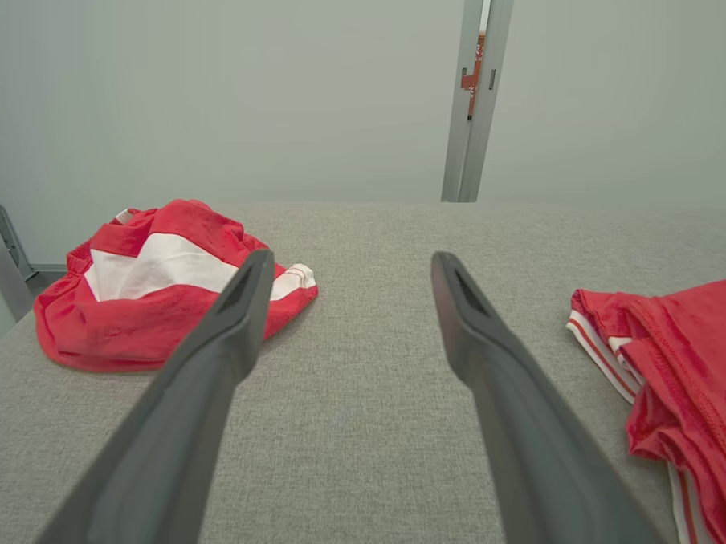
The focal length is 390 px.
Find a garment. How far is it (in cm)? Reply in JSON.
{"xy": [120, 310], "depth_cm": 23.9}
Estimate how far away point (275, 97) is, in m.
0.726
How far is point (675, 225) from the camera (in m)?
0.437
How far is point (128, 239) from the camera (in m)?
0.272
